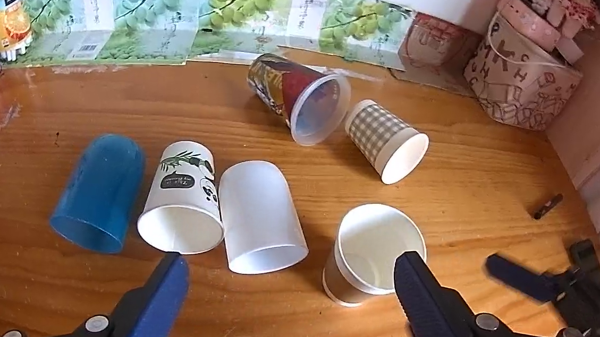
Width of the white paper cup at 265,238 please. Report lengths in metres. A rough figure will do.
0.06 metres.

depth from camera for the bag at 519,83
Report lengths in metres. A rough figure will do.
0.44 metres.

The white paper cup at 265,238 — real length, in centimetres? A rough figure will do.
10 centimetres.

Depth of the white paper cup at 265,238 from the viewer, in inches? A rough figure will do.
10 inches.

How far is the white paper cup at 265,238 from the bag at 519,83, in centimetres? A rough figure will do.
50 centimetres.

